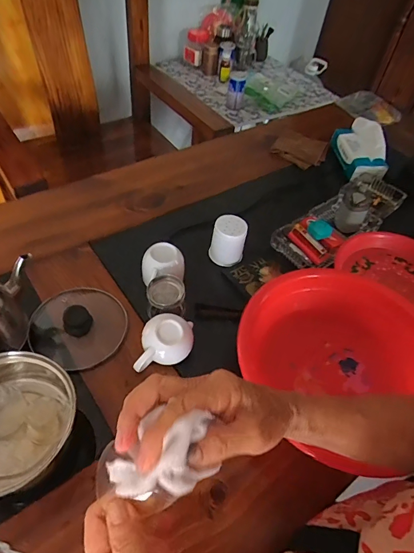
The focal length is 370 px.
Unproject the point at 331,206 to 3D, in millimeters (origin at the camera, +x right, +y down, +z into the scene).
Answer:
(289, -163, 857)

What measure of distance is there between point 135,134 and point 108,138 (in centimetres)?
10.4

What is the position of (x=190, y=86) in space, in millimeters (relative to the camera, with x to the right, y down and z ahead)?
(-69, -776, 1506)

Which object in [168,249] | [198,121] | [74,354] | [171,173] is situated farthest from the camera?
[198,121]

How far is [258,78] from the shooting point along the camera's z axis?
4.791ft

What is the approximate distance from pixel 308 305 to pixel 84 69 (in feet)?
3.794

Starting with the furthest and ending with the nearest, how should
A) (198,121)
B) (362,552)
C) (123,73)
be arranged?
(123,73) → (198,121) → (362,552)

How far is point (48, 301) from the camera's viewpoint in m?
0.622

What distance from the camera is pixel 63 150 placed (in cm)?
138.1

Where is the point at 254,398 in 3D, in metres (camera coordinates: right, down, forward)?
(0.035, 0.090, 0.272)

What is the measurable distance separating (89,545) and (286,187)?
802 millimetres

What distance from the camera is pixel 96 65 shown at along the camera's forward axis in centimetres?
147.0

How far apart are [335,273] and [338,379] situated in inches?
6.66

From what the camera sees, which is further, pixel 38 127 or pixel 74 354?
pixel 38 127

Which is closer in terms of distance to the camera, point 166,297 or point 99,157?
point 166,297

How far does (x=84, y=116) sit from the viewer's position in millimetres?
1335

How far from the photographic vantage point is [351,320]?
2.003ft

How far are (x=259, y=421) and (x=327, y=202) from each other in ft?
2.242

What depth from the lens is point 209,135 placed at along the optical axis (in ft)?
3.795

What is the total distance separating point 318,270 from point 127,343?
331 millimetres

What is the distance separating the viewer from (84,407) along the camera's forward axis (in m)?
0.602

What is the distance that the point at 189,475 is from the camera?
23.9 centimetres
